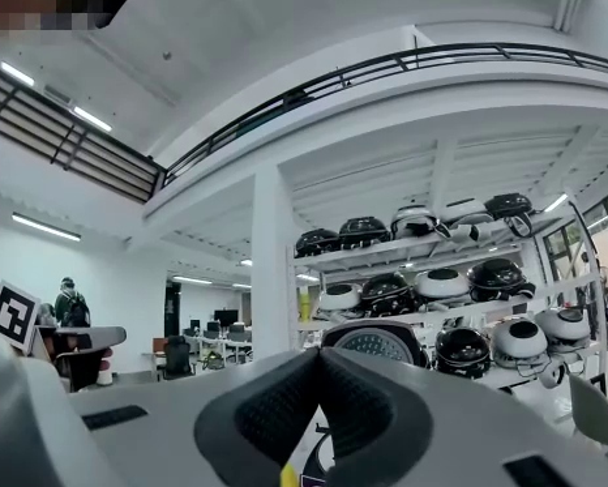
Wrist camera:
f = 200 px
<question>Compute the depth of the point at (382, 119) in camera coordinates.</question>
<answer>1.23 metres</answer>
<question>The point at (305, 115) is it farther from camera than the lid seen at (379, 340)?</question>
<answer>Yep</answer>
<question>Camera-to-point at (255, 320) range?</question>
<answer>1.25 metres</answer>
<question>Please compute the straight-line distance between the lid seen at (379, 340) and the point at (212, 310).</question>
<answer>6.93 metres</answer>
